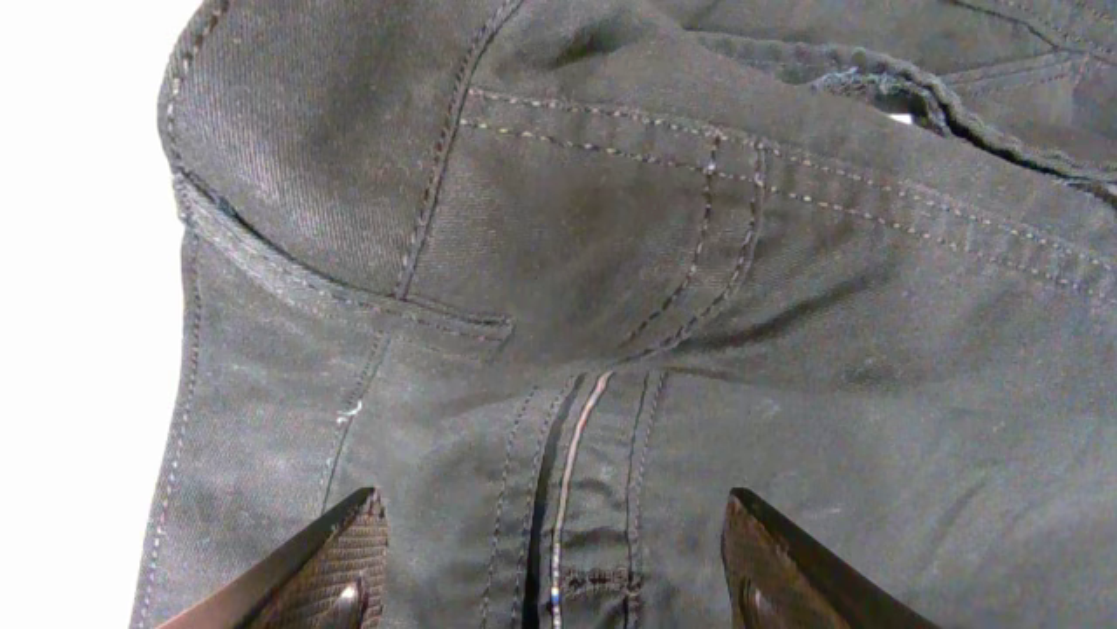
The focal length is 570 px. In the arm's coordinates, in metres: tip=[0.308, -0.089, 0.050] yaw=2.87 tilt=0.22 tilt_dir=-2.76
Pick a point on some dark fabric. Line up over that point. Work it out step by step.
Dark fabric: pixel (526, 194)
Where the gripper would land: (515, 360)
Gap right in the picture ≈ 0.004 m
Gap up in the picture ≈ 0.045 m
Picture right, in the arm's axes = (cos(yaw), sin(yaw)) = (cos(2.87), sin(2.87)) = (-0.963, 0.268)
Picture up, in the arm's axes = (-sin(yaw), cos(yaw)) = (-0.268, -0.963)
Move = gap right × picture right + gap up × picture up = 0.004 × (-0.963, 0.268) + 0.045 × (-0.268, -0.963) = (-0.016, -0.042) m
Goal = tip + move = (0.308, -0.089) + (-0.016, -0.042) = (0.292, -0.131) m
Length of the move = √((-0.016)² + (-0.042)²) = 0.045 m
Lined up before the move (within 0.02 m)? 0.045 ≥ 0.02, so no
